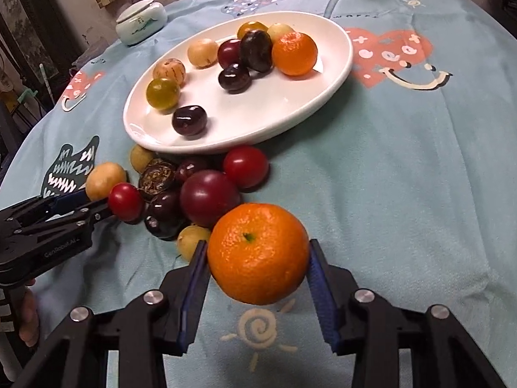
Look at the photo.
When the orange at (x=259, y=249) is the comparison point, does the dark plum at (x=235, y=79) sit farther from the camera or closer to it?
farther
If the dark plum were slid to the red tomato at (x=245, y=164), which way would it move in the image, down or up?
down
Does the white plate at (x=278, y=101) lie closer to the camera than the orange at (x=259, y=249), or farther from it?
farther
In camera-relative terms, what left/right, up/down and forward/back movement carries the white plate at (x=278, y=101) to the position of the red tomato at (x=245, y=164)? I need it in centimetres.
2.7 left, 6.3 down and 5.5 back
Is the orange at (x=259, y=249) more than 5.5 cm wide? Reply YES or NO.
NO
